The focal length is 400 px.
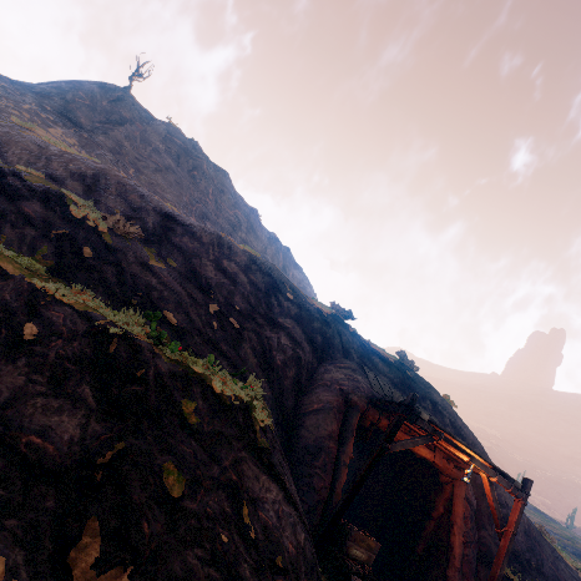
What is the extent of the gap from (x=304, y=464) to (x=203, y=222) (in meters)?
26.9

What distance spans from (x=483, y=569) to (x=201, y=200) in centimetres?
3271

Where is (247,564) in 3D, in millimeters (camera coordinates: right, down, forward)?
(-483, 3088, 4184)

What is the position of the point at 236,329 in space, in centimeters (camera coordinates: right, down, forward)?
(-159, 120, 1159)

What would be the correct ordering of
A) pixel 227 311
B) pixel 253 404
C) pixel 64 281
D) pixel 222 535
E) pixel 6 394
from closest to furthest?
pixel 222 535
pixel 6 394
pixel 253 404
pixel 64 281
pixel 227 311

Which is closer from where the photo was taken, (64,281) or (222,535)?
(222,535)

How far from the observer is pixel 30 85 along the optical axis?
32.0 m

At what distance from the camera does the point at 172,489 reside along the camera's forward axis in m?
4.43

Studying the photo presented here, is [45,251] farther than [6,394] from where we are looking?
Yes

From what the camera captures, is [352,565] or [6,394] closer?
[6,394]

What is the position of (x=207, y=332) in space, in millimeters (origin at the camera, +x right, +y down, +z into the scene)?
(-2170, 1138, 10363)

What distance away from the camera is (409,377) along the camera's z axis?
17.2 m

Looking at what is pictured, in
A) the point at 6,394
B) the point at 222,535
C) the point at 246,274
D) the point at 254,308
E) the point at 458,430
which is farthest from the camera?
the point at 458,430

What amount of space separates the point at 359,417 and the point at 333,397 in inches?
47.3

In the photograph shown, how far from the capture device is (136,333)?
6672 millimetres

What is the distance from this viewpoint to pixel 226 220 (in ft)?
127

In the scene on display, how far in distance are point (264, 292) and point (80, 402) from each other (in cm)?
1008

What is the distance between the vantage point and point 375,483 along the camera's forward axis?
16.8 m

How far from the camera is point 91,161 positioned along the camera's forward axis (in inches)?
659

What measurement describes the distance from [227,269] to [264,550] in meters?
11.0

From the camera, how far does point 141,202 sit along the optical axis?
1575 centimetres

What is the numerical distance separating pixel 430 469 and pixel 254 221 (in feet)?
113

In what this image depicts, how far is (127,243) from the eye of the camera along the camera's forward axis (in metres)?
11.6
